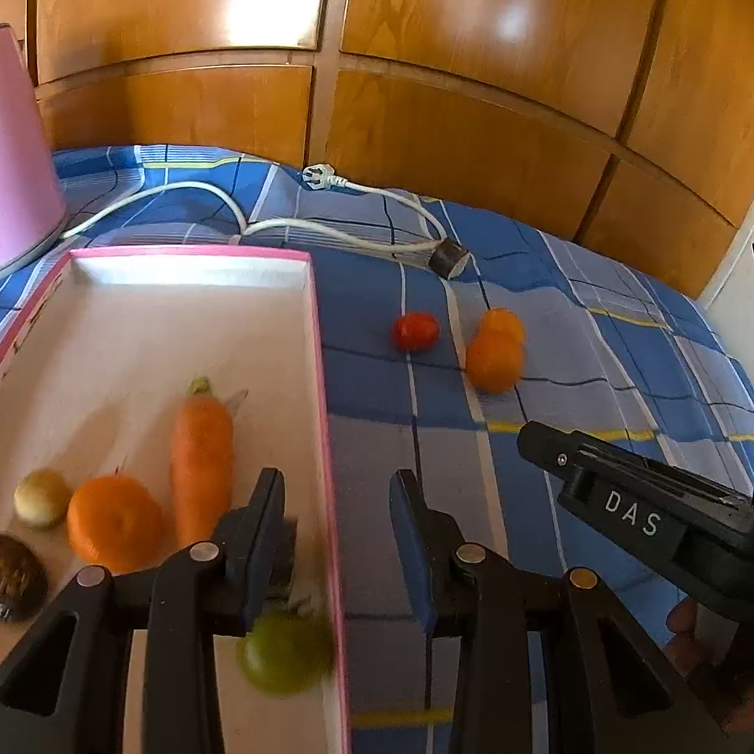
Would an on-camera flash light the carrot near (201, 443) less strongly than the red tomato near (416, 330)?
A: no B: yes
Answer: A
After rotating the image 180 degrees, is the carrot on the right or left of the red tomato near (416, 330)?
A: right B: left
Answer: A
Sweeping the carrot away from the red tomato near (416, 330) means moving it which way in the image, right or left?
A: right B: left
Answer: B
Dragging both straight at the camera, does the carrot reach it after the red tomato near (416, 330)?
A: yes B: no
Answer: B
